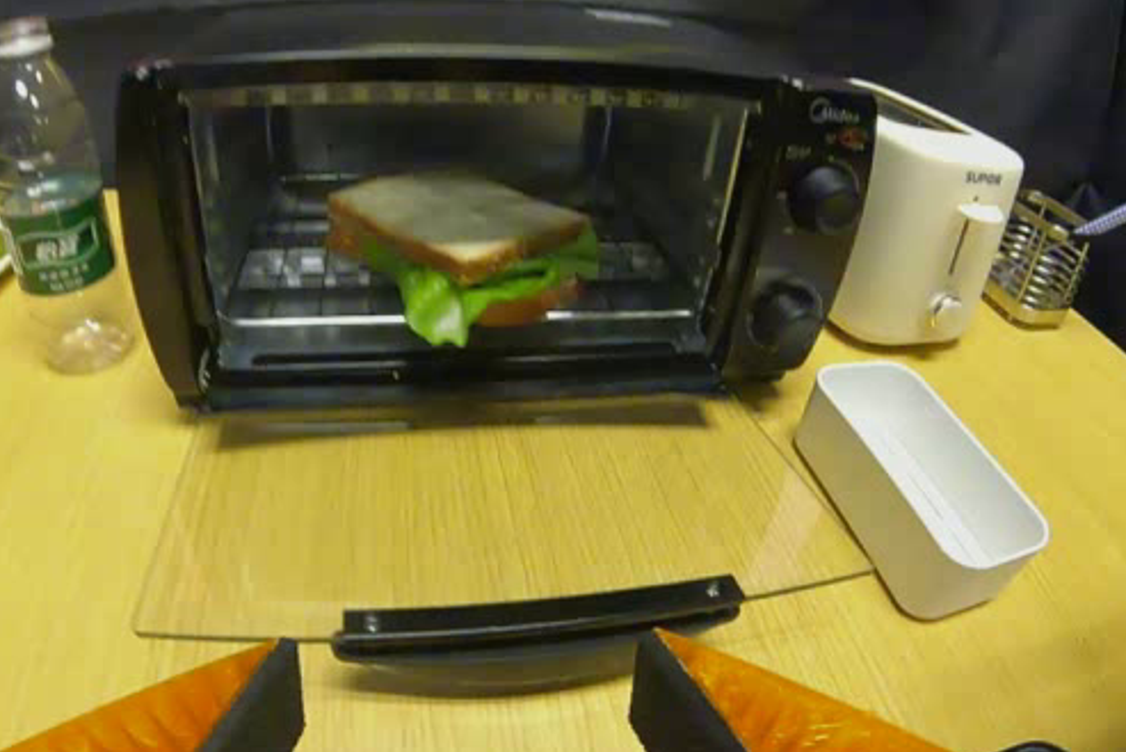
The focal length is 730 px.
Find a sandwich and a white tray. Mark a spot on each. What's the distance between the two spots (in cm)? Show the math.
Sandwich: at (480, 250), depth ≈ 31.8 cm
White tray: at (907, 433), depth ≈ 32.4 cm
Offset across the image ≈ 23.9 cm
Depth offset = 32.4 - 31.8 = 0.6 cm
Distance = sqrt(offset across the image^2 + depth offset^2) = sqrt(23.9^2 + 0.6^2) = 23.9 cm
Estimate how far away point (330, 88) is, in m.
0.254
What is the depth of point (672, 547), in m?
0.289
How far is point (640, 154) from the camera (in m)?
0.427
